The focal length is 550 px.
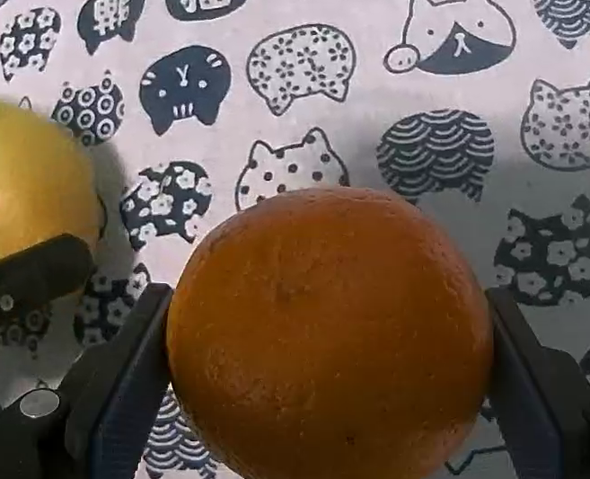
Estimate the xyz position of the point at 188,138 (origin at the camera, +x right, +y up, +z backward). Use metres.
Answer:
(-0.042, 0.039, -0.214)

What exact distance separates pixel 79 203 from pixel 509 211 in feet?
0.483

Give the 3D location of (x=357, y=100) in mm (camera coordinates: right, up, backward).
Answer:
(23, 51, -197)

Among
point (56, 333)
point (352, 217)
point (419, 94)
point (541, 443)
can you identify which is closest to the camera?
point (541, 443)

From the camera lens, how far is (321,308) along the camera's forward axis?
87 millimetres

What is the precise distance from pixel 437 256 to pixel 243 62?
0.145 m

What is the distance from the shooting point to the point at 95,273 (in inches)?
8.40

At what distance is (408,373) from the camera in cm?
8.4

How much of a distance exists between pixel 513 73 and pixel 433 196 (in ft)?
0.177

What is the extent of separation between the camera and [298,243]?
3.68 inches

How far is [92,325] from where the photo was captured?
0.209 metres

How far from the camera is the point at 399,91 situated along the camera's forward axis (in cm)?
19.3

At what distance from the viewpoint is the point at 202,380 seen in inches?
3.66

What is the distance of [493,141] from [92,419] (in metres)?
0.154

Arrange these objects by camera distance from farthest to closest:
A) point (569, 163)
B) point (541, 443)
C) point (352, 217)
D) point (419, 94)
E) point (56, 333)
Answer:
point (56, 333) → point (419, 94) → point (569, 163) → point (352, 217) → point (541, 443)

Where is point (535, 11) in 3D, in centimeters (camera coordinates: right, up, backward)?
(9.0, 8.3, -18.0)

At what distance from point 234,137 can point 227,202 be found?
0.084 feet

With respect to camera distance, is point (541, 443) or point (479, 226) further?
point (479, 226)

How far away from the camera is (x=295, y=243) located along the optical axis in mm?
94

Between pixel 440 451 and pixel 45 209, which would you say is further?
pixel 45 209

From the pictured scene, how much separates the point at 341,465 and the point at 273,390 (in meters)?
0.017

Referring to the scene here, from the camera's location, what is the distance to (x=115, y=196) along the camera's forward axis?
0.219 m

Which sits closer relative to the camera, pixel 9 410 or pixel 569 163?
pixel 9 410
